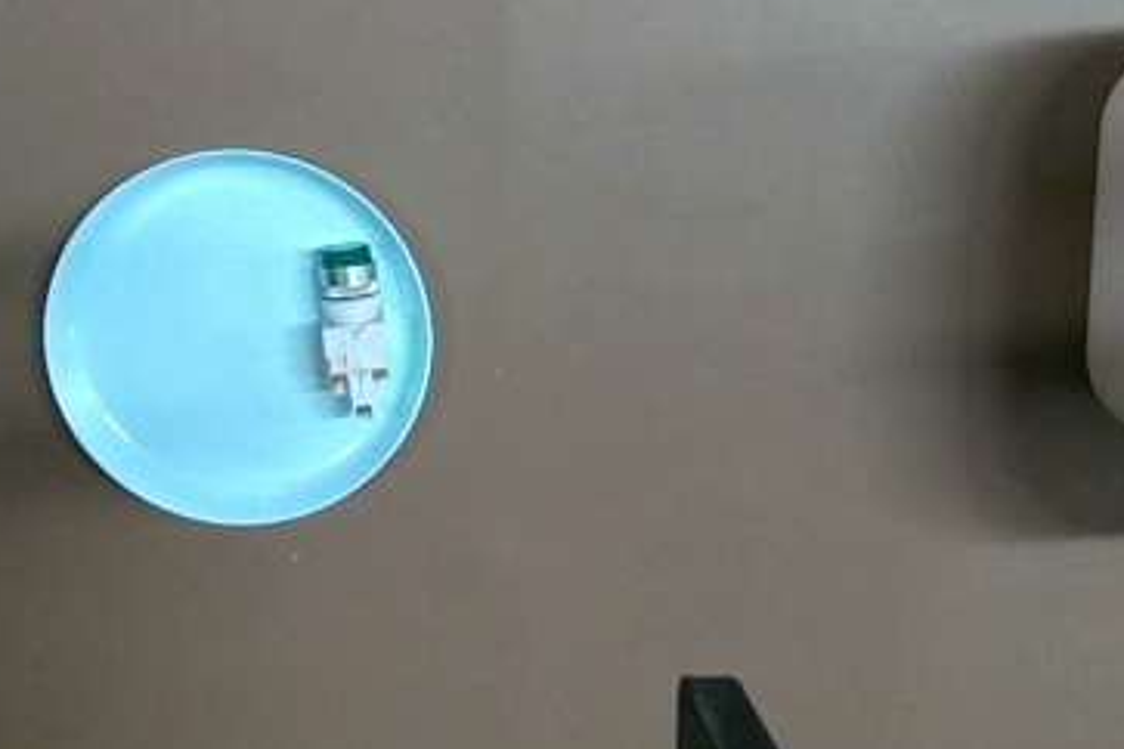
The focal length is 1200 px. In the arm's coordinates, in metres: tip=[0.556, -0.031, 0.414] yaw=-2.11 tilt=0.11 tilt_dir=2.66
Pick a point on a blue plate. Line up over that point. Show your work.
Blue plate: pixel (187, 376)
Spot straight below the gripper: (378, 222)
Gap right in the image ≈ -0.094 m
Gap up in the image ≈ -0.075 m
Image right, in the arm's axes = (cos(yaw), sin(yaw)) = (cos(-2.11), sin(-2.11)) = (-0.513, -0.858)
Image up, in the arm's axes = (-sin(yaw), cos(yaw)) = (0.858, -0.513)
Move = gap right * image right + gap up * image up = -0.094 * (-0.513, -0.858) + (-0.075) * (0.858, -0.513) = (-0.016, 0.119) m
New position = tip + move = (0.556, -0.031) + (-0.016, 0.119) = (0.540, 0.088) m
Distance to move = sqrt((-0.016)^2 + 0.119^2) = 0.120 m
Already lined up (within 0.02 m)? 0.120 >= 0.02, so no
